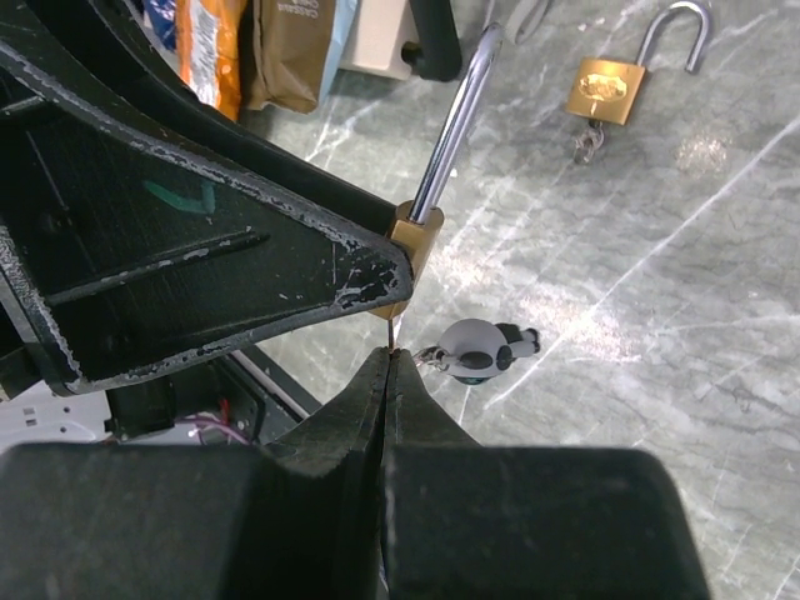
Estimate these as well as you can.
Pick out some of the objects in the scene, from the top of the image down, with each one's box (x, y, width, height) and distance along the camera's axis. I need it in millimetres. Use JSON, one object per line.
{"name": "brown snack packet", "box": [248, 0, 88, 114], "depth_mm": 362}
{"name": "grey cartoon keychain", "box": [415, 319, 125, 66], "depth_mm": 185}

